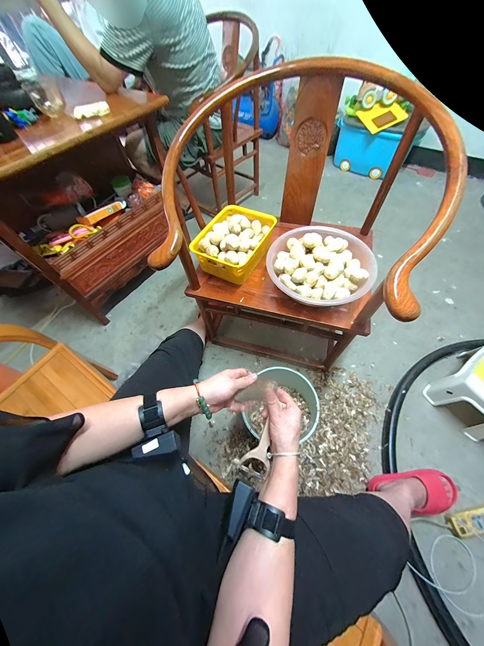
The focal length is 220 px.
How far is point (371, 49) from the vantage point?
1.532m

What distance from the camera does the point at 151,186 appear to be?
1040 mm

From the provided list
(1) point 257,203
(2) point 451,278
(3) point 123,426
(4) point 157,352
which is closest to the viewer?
(3) point 123,426

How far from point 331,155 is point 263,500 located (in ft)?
7.334

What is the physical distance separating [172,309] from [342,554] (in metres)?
1.080

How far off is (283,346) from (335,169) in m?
1.572

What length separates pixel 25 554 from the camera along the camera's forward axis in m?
0.161

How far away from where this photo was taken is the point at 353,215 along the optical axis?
1.458 meters

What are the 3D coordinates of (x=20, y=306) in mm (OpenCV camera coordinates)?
(-1303, -97, 1303)

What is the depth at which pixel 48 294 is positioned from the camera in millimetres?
1294

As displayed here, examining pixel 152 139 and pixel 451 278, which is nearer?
pixel 152 139

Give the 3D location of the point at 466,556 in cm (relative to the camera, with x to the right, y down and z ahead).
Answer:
(66.6, 69.3, 65.9)

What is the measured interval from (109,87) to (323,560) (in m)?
1.430

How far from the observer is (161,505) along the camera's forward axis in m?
0.312

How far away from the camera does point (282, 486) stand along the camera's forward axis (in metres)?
0.350

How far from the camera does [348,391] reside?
0.917 m

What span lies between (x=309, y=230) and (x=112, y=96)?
2.882ft

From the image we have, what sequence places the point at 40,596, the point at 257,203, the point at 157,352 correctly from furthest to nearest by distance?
the point at 257,203 → the point at 157,352 → the point at 40,596

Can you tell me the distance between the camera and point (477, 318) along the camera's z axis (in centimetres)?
105.1

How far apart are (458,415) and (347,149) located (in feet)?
5.892

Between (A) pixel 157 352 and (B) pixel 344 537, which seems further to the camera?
(A) pixel 157 352

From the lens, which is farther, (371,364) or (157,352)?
(371,364)

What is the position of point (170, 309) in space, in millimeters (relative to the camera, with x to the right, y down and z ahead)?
(-383, -74, 1184)
